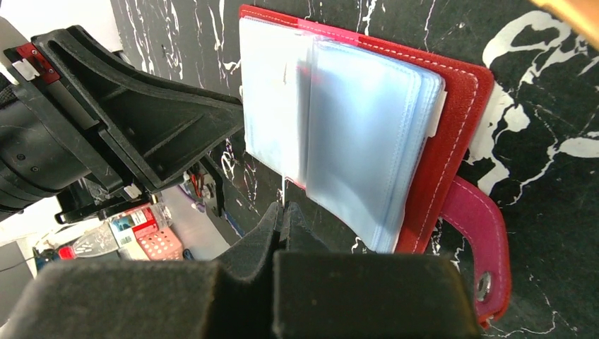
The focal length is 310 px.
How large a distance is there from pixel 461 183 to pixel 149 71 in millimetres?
450

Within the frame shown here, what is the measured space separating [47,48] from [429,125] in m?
0.18

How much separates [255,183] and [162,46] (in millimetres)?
209

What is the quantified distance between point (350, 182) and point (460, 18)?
8.4 centimetres

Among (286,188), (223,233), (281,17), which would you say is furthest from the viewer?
(223,233)

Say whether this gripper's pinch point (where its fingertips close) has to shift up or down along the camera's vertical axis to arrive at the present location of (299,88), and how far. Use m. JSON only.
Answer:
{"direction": "up", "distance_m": 0.063}

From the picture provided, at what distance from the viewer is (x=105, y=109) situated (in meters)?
0.18

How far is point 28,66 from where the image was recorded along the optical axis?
5.91 inches

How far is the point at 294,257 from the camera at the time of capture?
36mm

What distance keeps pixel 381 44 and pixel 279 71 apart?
0.07 meters

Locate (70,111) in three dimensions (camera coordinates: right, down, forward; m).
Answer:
(-0.127, -0.034, 0.168)

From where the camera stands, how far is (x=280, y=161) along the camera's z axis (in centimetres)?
20.7

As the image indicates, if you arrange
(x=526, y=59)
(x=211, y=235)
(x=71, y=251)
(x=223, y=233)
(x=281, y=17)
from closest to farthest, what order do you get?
(x=526, y=59)
(x=281, y=17)
(x=223, y=233)
(x=211, y=235)
(x=71, y=251)

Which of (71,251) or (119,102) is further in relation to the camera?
(71,251)

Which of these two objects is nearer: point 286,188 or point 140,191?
point 140,191

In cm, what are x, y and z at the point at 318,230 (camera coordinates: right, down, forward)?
(1.3, 4.2, 22.1)

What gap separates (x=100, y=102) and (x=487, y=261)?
0.676ft

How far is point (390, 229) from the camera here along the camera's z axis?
145mm

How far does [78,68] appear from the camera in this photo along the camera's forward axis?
0.17m

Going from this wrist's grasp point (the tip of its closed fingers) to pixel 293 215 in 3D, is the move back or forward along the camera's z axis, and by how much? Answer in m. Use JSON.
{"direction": "back", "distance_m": 0.029}

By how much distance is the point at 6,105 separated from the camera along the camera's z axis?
0.17m

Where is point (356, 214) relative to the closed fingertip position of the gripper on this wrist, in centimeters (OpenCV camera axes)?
(3.8, 0.4, 1.3)

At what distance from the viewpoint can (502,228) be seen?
0.345 feet

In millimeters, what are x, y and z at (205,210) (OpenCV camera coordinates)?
(-141, 56, 457)

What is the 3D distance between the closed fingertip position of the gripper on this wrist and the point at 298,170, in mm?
51

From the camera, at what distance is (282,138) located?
0.639 feet

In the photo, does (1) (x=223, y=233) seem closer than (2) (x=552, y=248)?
No
